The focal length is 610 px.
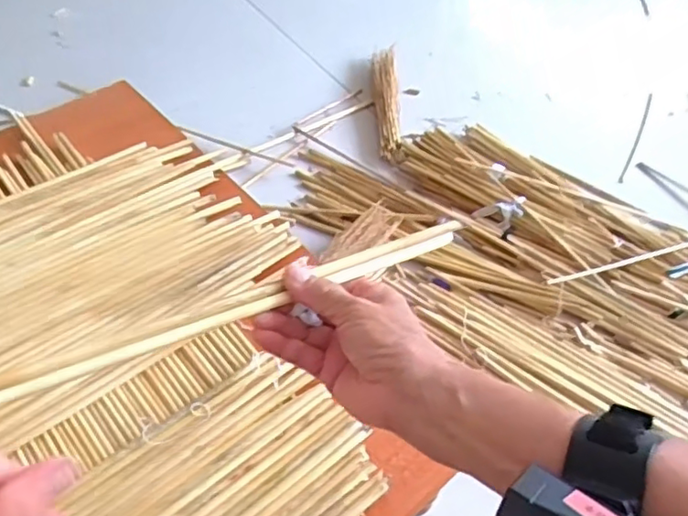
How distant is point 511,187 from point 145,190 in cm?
59.6

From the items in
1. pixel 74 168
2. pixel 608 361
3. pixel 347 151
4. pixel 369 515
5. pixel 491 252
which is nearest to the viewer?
pixel 369 515

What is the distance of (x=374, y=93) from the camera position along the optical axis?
3.843ft

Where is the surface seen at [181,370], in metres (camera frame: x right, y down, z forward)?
(-0.153, 0.105, 0.575)

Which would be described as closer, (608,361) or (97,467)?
(97,467)

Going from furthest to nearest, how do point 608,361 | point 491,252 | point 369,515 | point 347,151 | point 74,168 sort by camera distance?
point 347,151 > point 491,252 > point 608,361 > point 74,168 > point 369,515

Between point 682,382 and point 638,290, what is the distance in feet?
0.470

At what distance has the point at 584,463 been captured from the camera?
0.950 feet

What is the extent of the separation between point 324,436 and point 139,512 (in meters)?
0.156

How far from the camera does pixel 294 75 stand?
1.244 metres

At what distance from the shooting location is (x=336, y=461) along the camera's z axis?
508 millimetres

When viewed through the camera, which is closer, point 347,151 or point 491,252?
point 491,252

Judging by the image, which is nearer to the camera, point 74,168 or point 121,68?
point 74,168

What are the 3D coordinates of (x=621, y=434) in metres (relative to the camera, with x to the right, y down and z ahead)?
(0.131, 0.083, 0.290)

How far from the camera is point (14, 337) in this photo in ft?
1.896

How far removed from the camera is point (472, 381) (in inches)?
13.28

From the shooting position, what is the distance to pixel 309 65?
1.272m

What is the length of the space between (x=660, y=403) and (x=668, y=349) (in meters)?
0.081

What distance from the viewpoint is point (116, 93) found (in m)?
0.825

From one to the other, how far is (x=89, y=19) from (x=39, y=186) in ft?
2.577

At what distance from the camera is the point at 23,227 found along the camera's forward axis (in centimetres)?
65.5

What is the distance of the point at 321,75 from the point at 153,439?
35.68 inches

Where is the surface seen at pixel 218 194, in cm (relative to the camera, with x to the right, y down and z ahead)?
(-14.6, -7.4, 70.8)
